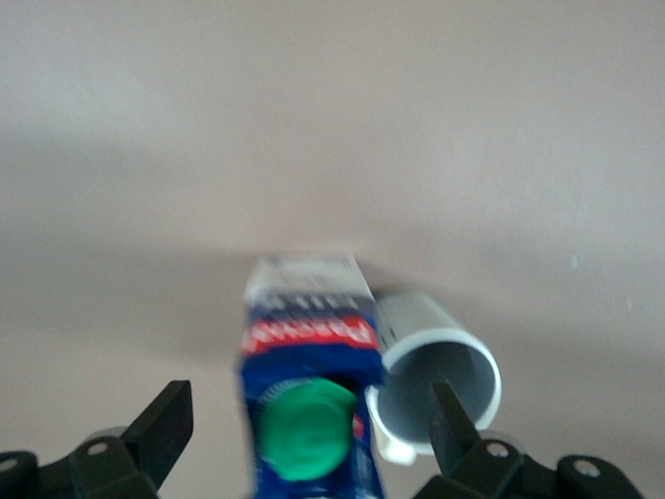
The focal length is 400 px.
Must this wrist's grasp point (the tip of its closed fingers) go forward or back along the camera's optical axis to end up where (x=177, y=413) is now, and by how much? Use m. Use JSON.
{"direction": "back", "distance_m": 0.026}

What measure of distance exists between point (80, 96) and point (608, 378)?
0.49m

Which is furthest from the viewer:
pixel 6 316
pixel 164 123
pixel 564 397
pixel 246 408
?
pixel 564 397

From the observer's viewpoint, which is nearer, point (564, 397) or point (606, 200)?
point (606, 200)

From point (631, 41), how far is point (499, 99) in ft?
0.36

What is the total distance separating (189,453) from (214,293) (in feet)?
0.49

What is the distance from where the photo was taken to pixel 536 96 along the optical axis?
307mm

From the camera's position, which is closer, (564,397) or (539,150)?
(539,150)

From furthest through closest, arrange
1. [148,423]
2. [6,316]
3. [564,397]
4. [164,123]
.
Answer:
[564,397], [6,316], [164,123], [148,423]

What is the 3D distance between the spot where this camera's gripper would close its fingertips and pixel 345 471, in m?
0.05

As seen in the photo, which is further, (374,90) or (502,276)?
(502,276)

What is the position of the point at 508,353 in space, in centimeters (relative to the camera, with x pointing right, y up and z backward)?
(15.1, -8.7, -35.0)

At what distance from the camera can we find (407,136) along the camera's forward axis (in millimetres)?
307

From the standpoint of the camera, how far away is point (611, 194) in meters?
0.33

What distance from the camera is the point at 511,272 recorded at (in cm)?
33.5

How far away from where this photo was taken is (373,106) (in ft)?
0.99

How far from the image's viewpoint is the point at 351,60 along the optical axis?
294 millimetres

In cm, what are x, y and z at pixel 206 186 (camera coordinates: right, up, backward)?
(-9.8, 5.1, -30.5)

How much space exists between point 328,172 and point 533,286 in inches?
7.75

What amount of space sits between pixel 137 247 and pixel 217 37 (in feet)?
0.55

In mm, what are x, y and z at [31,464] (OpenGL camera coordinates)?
(-76, -52, -100)

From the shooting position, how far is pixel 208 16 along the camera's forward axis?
28.1 cm

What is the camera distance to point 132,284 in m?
0.32

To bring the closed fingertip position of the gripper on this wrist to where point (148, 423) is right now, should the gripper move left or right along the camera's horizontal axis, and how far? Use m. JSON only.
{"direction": "left", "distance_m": 0.046}

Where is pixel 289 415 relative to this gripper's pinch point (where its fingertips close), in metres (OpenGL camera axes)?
(-0.011, -0.011, -0.017)

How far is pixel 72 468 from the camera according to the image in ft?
0.32

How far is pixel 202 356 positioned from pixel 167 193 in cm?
13.4
